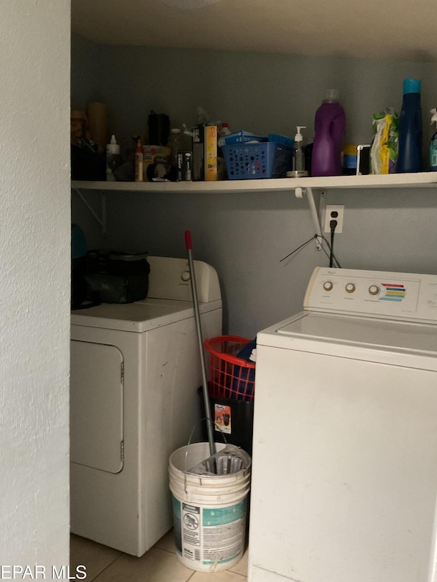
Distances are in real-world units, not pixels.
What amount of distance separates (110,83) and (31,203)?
1.83 meters

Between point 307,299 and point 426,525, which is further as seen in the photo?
point 307,299

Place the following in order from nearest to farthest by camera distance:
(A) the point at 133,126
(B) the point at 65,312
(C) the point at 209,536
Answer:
(B) the point at 65,312 < (C) the point at 209,536 < (A) the point at 133,126

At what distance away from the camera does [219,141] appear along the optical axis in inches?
84.6

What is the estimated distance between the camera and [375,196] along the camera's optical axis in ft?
6.89

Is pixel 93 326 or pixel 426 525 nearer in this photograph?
pixel 426 525

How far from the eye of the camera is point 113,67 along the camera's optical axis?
2.61 m

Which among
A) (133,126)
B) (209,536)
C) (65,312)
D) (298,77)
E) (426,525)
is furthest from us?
(133,126)

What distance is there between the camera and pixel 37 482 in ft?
3.65

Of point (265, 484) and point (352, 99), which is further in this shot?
point (352, 99)

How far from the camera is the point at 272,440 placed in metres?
1.69

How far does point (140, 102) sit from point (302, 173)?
41.9 inches

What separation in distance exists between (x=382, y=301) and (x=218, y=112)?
1.18m

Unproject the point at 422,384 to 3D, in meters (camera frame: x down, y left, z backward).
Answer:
(0.27, -0.58, -1.45)

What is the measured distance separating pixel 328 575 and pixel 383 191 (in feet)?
4.74

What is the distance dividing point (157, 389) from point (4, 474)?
92 cm

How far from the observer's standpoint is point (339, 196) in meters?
2.17

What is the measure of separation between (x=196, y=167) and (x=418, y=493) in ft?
4.93

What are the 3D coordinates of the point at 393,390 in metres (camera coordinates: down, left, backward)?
(0.29, -0.51, -1.49)

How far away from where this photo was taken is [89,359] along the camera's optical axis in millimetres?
1915

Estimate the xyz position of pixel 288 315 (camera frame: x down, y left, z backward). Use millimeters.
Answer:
(114, -321, -2324)

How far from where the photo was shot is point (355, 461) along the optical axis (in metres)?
1.57

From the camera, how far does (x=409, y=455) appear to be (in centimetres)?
149
